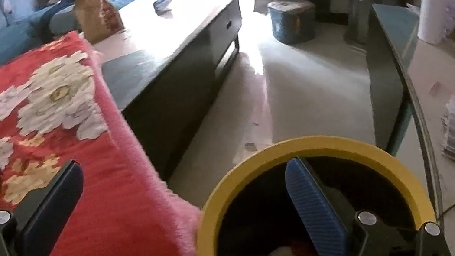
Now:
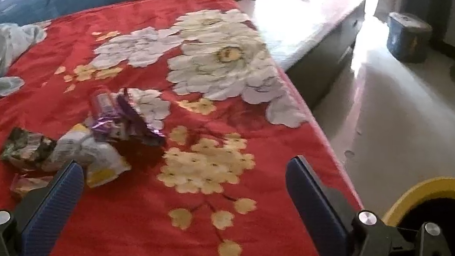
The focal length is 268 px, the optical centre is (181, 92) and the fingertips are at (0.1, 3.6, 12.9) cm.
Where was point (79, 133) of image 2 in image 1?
out of view
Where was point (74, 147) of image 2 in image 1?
out of view
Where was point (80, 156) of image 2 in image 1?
out of view
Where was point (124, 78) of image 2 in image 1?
out of view
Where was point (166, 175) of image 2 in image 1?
[7, 195]
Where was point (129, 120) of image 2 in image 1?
out of view
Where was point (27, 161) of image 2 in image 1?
out of view
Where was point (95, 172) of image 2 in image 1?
out of view
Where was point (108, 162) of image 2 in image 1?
out of view
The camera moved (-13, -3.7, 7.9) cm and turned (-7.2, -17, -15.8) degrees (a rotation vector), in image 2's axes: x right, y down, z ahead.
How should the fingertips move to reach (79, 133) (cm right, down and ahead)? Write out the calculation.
Match in image 1: out of view, so can't triangulate
Depth by eye ≈ 25.0 cm
Right of the camera ≈ -10.1 cm
Down from the camera ≈ 4.0 cm
Offset = (right, down, depth) − fingertips = (-10.1, 4.0, 25.0) − (0.1, 3.6, 12.9) = (-10.2, 0.4, 12.1) cm
Would closing now pinch that exact spot? no
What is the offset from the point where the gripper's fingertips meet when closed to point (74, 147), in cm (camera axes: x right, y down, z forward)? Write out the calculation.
Match in image 1: out of view, so can't triangulate
Depth by eye ≈ 23.8 cm
Right of the camera ≈ -10.2 cm
Down from the camera ≈ 5.2 cm
Offset = (right, down, depth) − fingertips = (-10.2, 5.2, 23.8) − (0.1, 3.6, 12.9) = (-10.3, 1.6, 10.9) cm
Would closing now pinch that exact spot? no
